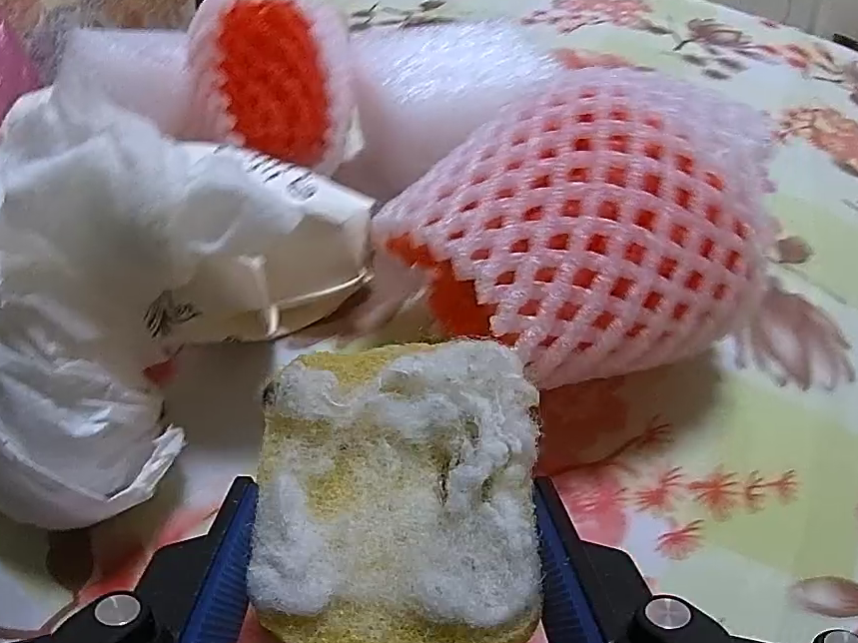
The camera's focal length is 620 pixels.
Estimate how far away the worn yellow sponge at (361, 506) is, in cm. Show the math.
Physical span ≈ 5.1 cm
Edge pixels: (256, 509), (534, 503)
Span in the image = √((534 − 256)² + (509 − 503)²) = 278 px
Depth = focal length × physical span / span in the image = 620 × 5.1 / 278 = 11.4 cm
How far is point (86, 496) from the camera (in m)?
0.139
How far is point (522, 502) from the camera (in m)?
0.106
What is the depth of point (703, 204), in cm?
13.2
